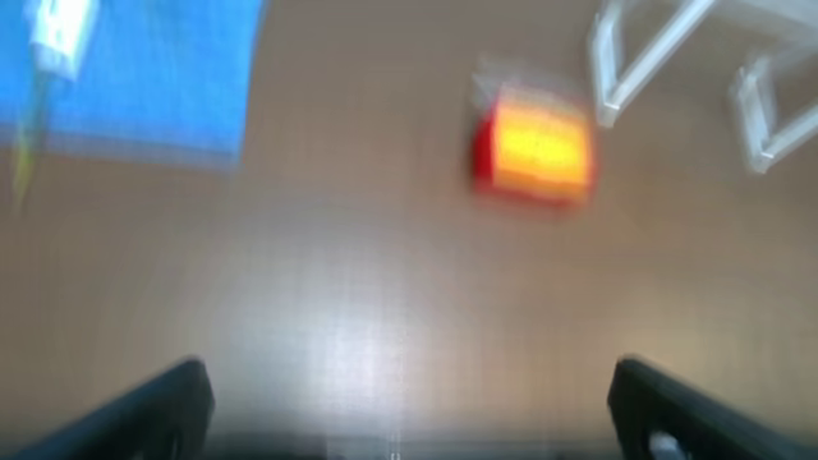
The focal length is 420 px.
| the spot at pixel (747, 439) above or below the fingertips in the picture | Below |
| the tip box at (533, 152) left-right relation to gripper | Right |
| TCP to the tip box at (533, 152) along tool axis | 14.5 inches |
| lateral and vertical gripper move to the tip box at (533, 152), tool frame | Right by 4.6 inches and down by 1.9 inches |
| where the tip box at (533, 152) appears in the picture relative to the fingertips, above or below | Above |
